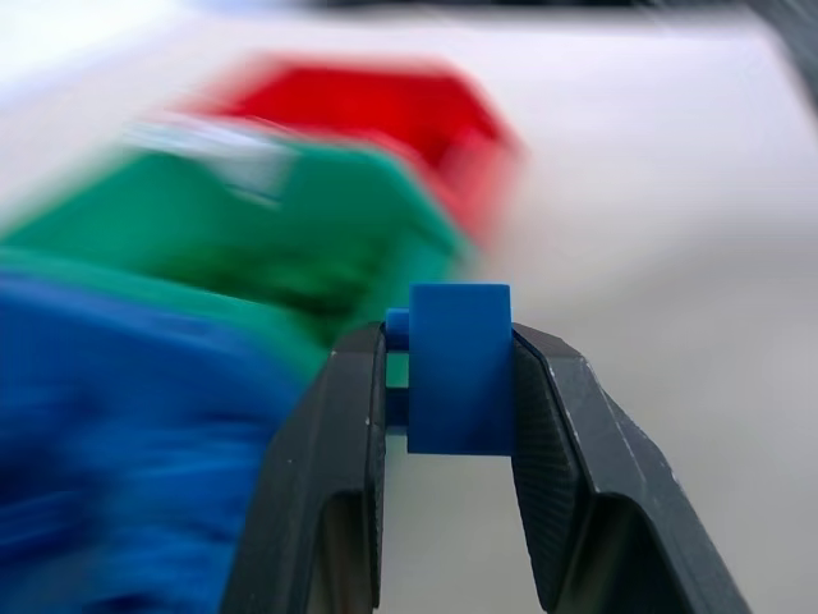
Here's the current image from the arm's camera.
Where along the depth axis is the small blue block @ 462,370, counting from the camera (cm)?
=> Around 8.6 cm.
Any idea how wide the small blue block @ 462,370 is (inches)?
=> About 0.7 in, judging by the image.
